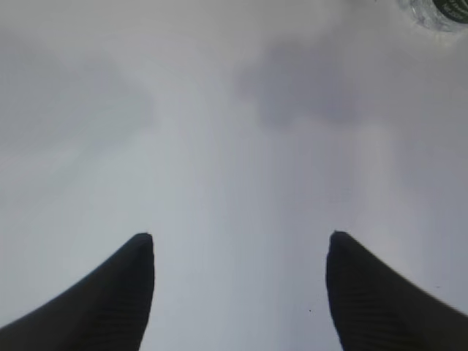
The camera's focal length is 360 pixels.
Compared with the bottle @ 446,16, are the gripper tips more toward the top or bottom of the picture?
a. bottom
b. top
a

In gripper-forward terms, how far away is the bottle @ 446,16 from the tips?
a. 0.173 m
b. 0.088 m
a

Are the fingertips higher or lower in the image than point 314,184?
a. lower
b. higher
a

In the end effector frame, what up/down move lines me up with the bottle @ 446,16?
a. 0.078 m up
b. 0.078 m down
a

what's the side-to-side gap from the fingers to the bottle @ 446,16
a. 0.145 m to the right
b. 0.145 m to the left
a

